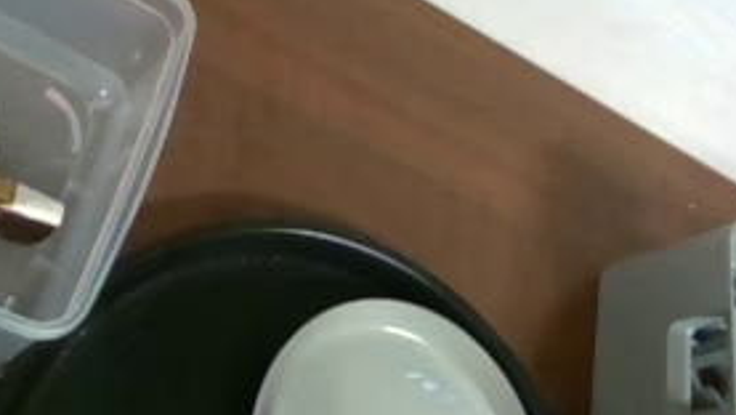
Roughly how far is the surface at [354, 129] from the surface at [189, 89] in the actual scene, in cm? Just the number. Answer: 11.7
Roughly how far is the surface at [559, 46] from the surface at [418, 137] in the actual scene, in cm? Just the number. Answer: 15.6
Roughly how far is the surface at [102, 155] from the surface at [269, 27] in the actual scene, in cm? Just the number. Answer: 17.6
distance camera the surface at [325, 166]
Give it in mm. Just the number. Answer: 553
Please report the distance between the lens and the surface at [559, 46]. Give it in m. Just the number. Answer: 0.689
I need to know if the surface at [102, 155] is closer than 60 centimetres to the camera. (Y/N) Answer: Y
